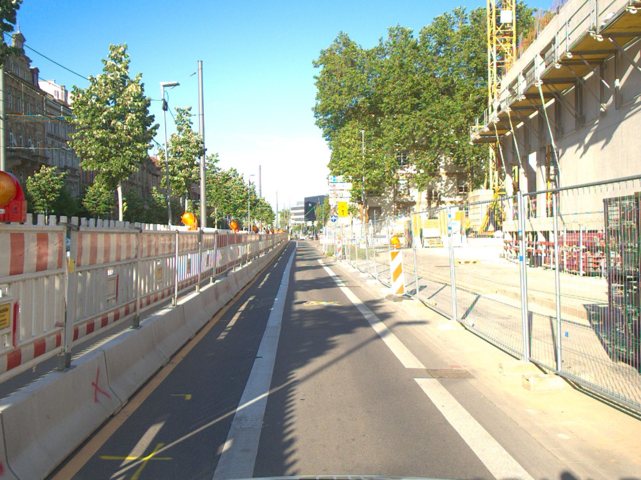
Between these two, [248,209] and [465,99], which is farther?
[465,99]

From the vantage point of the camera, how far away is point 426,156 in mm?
76633

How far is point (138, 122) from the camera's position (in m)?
17.1

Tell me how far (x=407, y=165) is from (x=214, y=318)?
66840 mm

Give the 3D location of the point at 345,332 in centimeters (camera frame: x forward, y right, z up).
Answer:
(1057, 40, -144)

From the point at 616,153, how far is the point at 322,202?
2941cm

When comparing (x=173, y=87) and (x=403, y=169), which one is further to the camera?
(x=403, y=169)

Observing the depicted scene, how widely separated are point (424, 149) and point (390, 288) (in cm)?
5517

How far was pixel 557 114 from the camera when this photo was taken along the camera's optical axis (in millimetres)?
30699

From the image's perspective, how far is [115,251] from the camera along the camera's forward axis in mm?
5970

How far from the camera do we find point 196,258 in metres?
11.0

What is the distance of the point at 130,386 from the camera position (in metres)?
6.12

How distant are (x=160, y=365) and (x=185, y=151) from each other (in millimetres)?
21441

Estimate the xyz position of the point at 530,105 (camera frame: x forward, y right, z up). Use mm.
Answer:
(32728, 10600, 6518)

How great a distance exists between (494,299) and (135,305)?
10089 mm

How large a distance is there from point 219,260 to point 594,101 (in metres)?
18.7

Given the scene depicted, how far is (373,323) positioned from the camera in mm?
11541

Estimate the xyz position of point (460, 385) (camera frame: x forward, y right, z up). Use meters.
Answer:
(7.08, 1.53, -1.51)

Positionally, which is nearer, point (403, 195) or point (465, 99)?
point (465, 99)

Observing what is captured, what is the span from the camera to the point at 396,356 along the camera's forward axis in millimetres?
8438

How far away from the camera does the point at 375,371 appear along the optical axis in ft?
24.5

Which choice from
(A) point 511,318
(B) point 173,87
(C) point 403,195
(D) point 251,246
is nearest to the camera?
(A) point 511,318

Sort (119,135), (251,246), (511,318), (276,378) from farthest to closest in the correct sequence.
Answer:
(251,246), (119,135), (511,318), (276,378)
